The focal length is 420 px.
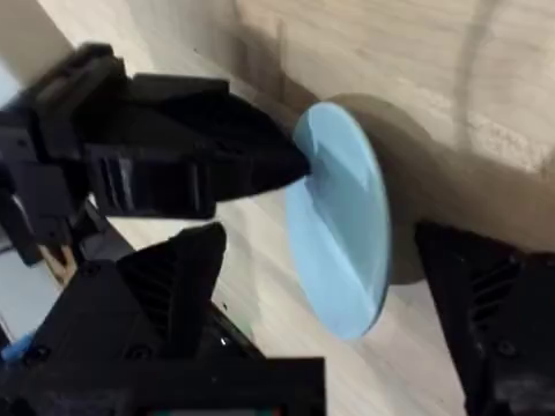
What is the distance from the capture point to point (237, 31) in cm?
24.2

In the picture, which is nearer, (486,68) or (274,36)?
(486,68)

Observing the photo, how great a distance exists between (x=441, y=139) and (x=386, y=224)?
45mm

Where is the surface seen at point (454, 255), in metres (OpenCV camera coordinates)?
(0.071, 0.019, 0.164)

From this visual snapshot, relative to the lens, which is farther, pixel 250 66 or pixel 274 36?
pixel 250 66

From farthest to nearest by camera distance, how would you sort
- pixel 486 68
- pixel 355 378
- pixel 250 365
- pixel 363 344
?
pixel 355 378, pixel 363 344, pixel 486 68, pixel 250 365

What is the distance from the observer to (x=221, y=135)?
8.56 inches

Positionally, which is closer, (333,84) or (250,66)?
(333,84)

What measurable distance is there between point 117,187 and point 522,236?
173 millimetres

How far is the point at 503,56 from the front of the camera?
139 mm

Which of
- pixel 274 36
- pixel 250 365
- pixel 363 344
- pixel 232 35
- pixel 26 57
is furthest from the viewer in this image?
pixel 363 344

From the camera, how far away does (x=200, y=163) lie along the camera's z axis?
0.617 ft

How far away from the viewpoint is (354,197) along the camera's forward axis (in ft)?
0.59

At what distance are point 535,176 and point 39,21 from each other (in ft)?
0.74

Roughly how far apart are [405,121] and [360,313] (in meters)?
0.09

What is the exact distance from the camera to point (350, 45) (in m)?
0.19

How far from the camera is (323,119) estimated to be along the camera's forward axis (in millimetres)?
198

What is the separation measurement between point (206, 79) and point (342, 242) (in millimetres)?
128

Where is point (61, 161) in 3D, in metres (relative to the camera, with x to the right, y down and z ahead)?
(-0.087, -0.019, 0.181)

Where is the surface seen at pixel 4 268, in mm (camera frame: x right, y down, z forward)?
(-1648, 367, 2741)

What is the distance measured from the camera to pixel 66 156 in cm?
18.0

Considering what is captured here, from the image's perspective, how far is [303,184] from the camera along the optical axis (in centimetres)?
23.7

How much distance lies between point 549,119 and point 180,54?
0.24m
